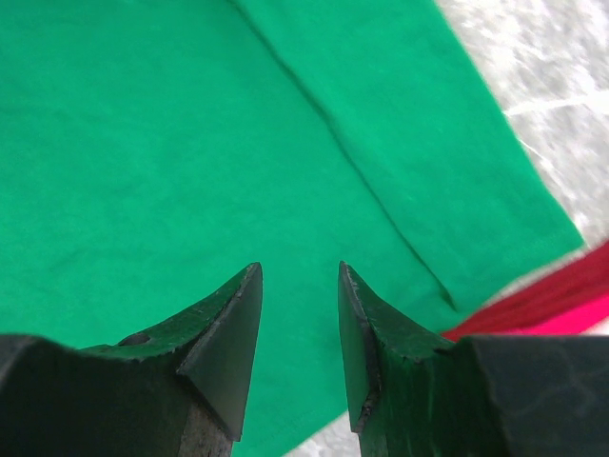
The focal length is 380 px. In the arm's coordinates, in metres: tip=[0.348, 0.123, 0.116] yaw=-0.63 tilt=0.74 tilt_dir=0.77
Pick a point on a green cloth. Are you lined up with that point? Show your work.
Green cloth: pixel (188, 140)
Where the gripper would land if lowered vertically: (281, 231)
Offset right in the image ~ -0.057 m
Offset up in the image ~ 0.060 m
Image right, in the arm's axes = (cos(yaw), sin(yaw)) = (cos(-0.63), sin(-0.63)) = (0.808, -0.589)
Image up, in the arm's axes = (-sin(yaw), cos(yaw)) = (0.589, 0.808)
Move = offset right * image right + offset up * image up = -0.057 * (0.808, -0.589) + 0.060 * (0.589, 0.808) = (-0.011, 0.082) m
Goal = tip + move = (0.348, 0.123) + (-0.011, 0.082) = (0.337, 0.205) m
Distance to move = sqrt((-0.011)**2 + 0.082**2) = 0.083 m
Lined up (within 0.02 m)? 0.083 >= 0.02, so no
